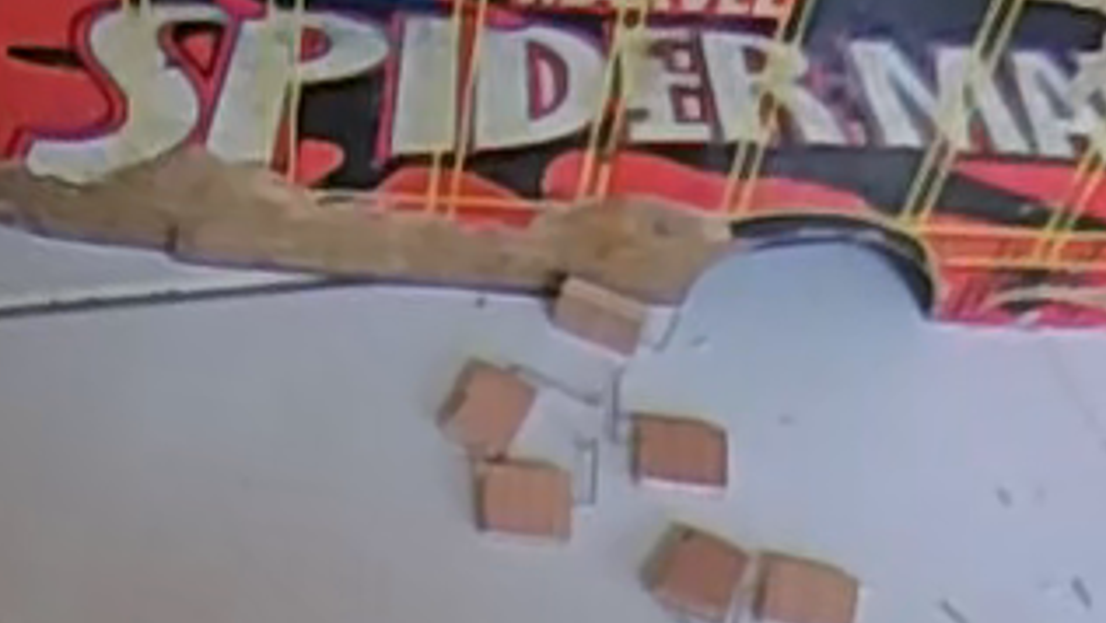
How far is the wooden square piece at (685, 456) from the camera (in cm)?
56.7
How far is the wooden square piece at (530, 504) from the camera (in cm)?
55.8
